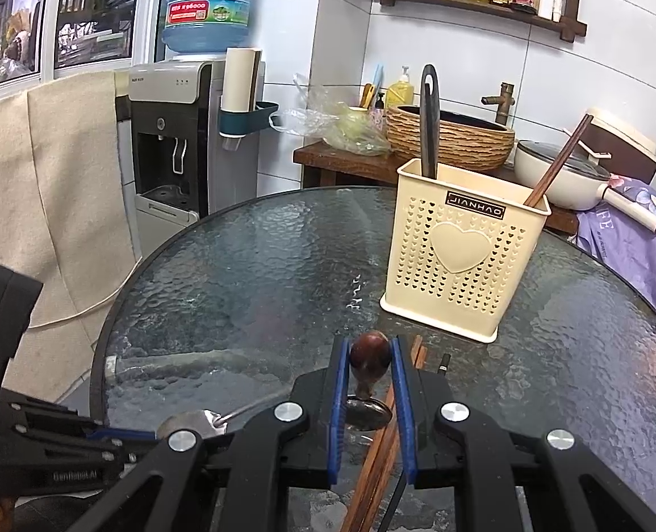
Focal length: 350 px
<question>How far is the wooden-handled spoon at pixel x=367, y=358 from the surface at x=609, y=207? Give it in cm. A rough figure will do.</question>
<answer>90</answer>
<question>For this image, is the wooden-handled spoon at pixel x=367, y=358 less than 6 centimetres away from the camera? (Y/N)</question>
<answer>N</answer>
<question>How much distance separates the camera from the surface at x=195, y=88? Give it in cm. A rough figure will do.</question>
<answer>74</answer>
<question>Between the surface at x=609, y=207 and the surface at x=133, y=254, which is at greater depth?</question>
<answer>surface at x=133, y=254</answer>
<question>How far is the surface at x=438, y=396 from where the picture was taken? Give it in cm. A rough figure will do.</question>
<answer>9</answer>
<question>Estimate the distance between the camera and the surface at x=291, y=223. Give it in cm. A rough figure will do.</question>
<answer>56</answer>
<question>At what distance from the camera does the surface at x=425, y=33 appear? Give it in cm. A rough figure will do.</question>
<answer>103</answer>
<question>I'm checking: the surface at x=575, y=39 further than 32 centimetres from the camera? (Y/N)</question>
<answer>Y</answer>
